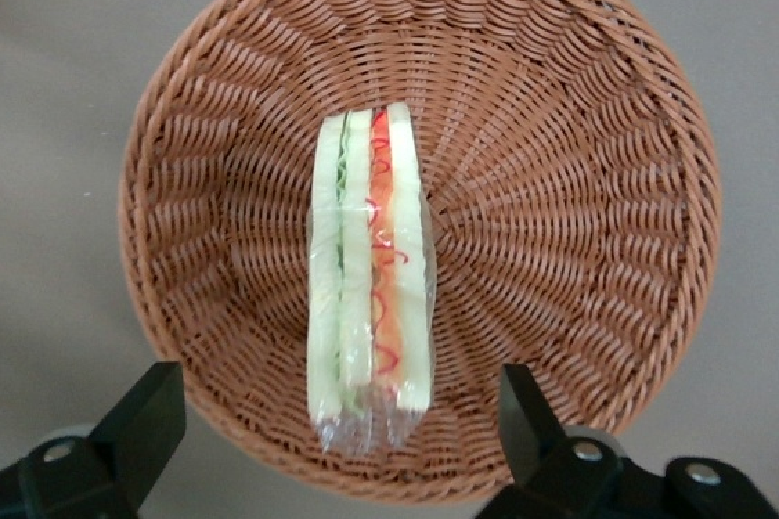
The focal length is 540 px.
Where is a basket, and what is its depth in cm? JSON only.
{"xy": [576, 208], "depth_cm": 29.7}
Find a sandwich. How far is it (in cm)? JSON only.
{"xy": [367, 276], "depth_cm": 22.4}
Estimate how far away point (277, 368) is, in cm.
31.6
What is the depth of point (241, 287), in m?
0.320
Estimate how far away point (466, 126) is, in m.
0.294
